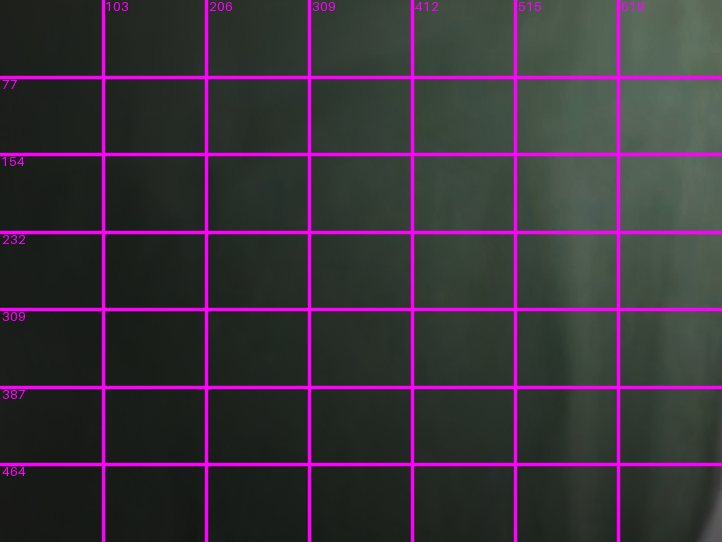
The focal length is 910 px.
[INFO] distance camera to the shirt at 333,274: 9 in
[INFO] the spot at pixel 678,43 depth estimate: 8 in
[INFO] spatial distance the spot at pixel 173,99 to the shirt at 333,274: 3 in
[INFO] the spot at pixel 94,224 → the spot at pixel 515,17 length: 5 in
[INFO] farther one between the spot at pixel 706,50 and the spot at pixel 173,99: the spot at pixel 173,99
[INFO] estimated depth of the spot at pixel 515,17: 8 in
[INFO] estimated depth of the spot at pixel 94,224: 10 in
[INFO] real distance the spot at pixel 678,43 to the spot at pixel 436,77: 2 in
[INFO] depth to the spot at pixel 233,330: 9 in
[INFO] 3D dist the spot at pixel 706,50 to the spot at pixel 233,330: 5 in
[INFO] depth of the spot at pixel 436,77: 9 in
